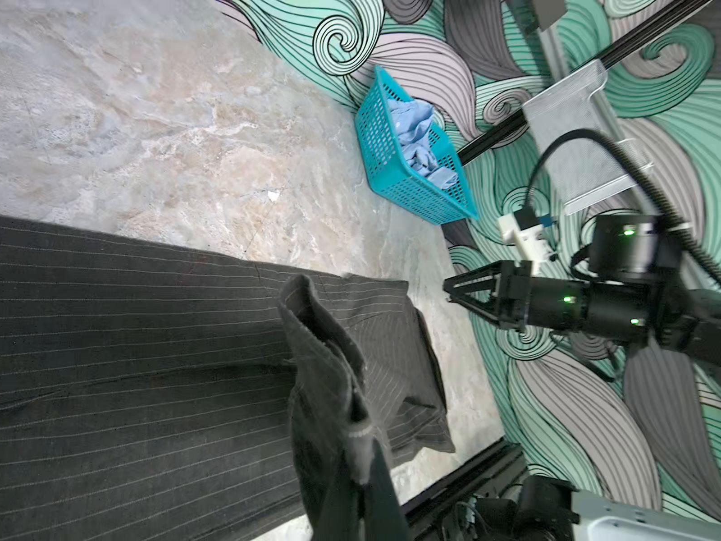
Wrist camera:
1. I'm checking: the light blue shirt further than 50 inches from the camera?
no
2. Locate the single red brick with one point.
no single red brick in this image
